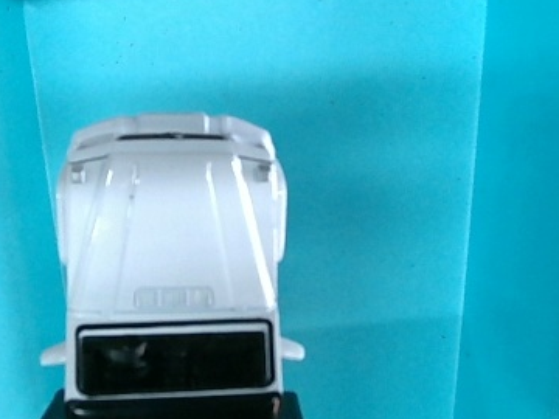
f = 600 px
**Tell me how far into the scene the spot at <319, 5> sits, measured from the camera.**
around 28.5 cm

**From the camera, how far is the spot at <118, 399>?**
around 11.8 cm

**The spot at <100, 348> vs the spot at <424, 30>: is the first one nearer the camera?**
yes

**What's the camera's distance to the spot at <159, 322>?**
around 12.1 cm

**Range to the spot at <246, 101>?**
around 29.6 cm

